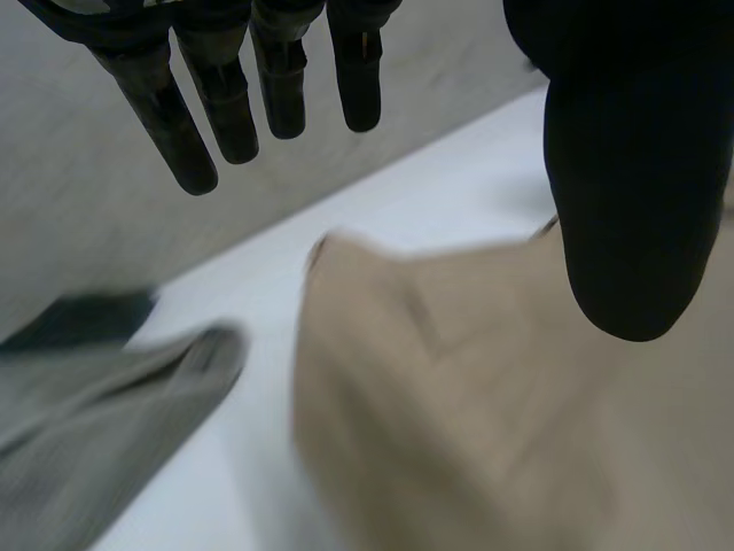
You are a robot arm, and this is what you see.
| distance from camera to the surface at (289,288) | 20.2 inches |
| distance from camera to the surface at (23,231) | 23.6 inches |
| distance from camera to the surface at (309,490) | 10.5 inches |
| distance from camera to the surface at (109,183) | 24.9 inches |
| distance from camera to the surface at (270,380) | 14.6 inches |
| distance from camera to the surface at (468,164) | 26.2 inches |
